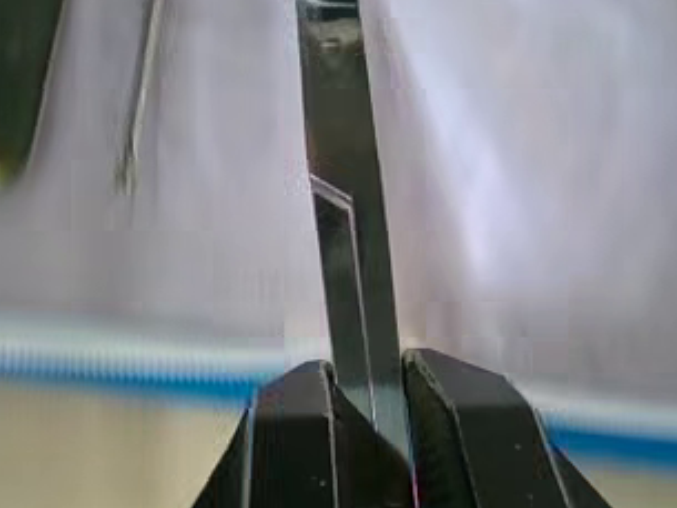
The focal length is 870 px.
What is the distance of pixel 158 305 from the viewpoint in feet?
0.432

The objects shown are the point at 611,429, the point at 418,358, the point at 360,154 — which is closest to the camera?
the point at 418,358

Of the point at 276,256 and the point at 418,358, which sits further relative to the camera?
the point at 276,256

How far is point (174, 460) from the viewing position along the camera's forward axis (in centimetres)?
13.8

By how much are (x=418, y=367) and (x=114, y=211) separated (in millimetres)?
62

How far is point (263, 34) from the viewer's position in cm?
13.8

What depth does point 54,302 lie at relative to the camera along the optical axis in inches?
5.08

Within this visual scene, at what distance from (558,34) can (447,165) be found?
3.0 cm

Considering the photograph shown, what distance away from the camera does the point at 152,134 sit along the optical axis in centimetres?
13.4

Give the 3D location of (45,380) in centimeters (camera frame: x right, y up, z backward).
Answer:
(-4.6, -2.0, -13.2)

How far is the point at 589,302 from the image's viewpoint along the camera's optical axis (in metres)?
0.146

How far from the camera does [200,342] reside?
132 millimetres

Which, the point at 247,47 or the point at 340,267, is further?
the point at 247,47

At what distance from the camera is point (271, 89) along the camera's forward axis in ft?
0.452

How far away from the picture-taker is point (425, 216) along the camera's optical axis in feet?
0.463

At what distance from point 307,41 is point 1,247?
56 millimetres

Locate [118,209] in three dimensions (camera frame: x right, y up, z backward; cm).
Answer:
(-3.4, 0.7, -13.2)

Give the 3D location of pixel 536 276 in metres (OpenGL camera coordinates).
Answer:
(0.032, -0.004, -0.144)

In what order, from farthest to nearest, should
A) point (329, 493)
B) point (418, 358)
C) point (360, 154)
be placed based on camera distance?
point (360, 154), point (418, 358), point (329, 493)

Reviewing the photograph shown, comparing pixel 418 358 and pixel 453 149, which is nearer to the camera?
pixel 418 358

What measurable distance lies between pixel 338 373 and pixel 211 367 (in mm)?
35
